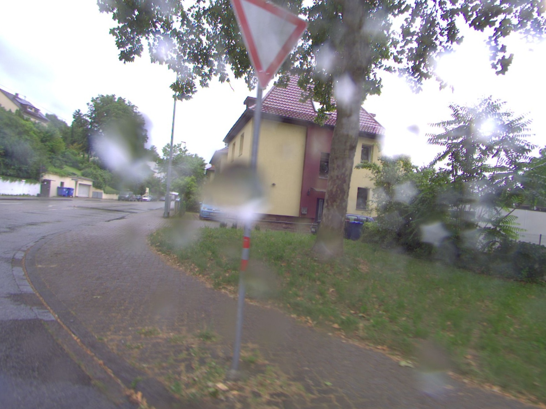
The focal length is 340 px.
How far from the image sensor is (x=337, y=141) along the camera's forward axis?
723 cm

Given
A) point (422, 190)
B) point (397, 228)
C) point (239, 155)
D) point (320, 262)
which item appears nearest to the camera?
point (320, 262)

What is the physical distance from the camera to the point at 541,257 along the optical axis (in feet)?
27.2

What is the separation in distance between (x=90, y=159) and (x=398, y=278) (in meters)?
82.9

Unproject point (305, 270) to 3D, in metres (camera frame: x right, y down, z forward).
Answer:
(0.62, 1.21, 6.38)

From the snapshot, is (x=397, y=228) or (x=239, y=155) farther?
(x=239, y=155)

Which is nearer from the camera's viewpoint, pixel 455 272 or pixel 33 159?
pixel 455 272

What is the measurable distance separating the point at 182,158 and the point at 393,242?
95.7 ft

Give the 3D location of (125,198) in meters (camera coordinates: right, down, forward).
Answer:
(-27.84, -1.02, 65.18)

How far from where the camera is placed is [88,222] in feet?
46.6

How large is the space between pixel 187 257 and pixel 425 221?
8.49 meters

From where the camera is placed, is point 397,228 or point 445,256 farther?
point 397,228

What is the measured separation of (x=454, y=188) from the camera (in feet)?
33.4

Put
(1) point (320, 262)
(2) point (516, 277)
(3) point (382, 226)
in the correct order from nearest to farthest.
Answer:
(1) point (320, 262) < (2) point (516, 277) < (3) point (382, 226)

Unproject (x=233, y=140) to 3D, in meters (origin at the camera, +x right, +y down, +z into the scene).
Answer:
(-3.33, -5.20, 28.85)

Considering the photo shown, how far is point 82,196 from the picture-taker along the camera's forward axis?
58.3 m

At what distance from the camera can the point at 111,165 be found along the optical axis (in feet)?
265

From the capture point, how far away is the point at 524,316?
5.18 m

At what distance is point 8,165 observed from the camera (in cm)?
3276

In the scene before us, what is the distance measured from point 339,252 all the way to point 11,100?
98.2 meters

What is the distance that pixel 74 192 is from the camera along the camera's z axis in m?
52.8

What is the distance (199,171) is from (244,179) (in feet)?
54.8

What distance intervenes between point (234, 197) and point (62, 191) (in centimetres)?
3551
